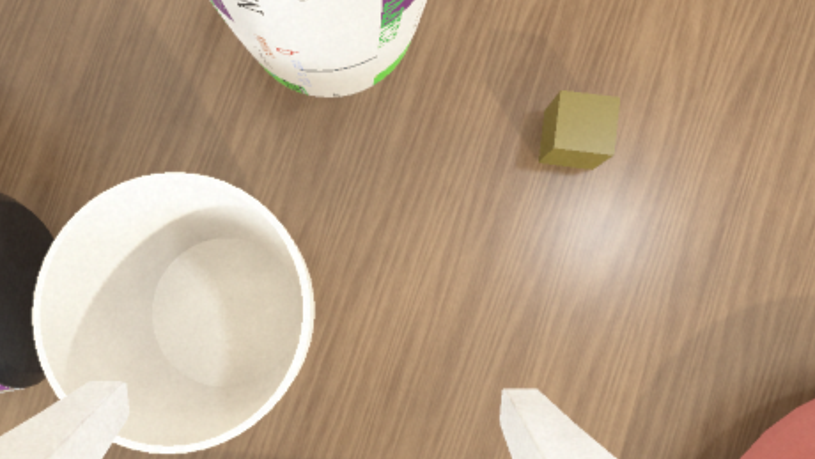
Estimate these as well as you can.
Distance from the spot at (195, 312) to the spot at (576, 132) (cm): 15.4
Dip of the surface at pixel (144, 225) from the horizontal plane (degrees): 81
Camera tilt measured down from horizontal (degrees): 81
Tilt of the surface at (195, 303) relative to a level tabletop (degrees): 0
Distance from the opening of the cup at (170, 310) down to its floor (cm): 6.0
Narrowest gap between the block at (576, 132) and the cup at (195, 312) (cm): 9.6
